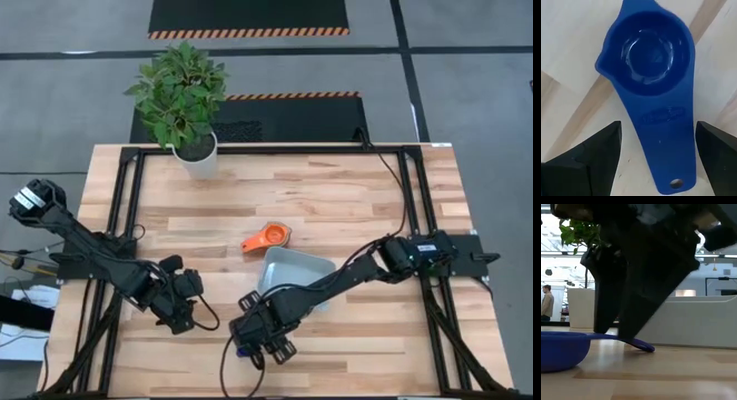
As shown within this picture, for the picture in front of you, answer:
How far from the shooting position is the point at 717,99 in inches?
5.06

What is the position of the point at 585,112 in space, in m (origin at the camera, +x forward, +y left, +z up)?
(0.128, 0.038, -0.011)

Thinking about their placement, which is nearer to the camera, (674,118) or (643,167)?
(674,118)

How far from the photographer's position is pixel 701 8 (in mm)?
124

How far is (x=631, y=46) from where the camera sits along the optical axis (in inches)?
4.56

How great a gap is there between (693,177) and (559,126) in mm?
101

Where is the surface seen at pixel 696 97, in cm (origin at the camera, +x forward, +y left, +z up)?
(12.8, -4.2, 0.0)

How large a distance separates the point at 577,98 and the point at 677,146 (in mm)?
76

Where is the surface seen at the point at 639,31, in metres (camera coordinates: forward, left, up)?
(0.113, -0.001, 0.042)

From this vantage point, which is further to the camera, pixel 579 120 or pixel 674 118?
pixel 579 120

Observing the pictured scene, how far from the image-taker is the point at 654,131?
107mm

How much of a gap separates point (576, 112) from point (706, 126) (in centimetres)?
8.8

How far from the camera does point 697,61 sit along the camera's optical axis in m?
0.13

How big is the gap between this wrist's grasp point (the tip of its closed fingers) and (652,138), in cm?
0.7

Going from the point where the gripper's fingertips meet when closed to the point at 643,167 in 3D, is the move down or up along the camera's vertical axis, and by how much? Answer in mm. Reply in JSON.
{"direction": "down", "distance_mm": 32}

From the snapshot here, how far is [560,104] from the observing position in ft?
0.42

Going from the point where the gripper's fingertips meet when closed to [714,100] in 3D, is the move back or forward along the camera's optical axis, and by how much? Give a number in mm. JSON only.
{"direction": "forward", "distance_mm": 20}

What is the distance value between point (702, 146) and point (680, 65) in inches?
1.95

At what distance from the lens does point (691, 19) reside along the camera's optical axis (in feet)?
0.41

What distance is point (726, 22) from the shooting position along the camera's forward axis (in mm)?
125

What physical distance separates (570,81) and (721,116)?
0.365ft

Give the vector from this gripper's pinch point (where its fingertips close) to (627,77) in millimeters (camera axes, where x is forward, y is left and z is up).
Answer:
(7, 20, 32)

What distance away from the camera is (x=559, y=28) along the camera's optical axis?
124mm

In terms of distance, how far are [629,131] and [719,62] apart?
0.08 m
